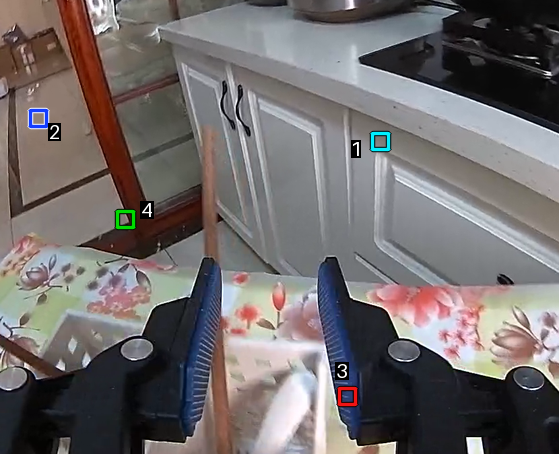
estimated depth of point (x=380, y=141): 601 mm
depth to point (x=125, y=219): 1776 mm
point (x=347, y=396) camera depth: 82 mm
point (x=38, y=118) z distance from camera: 2990 mm
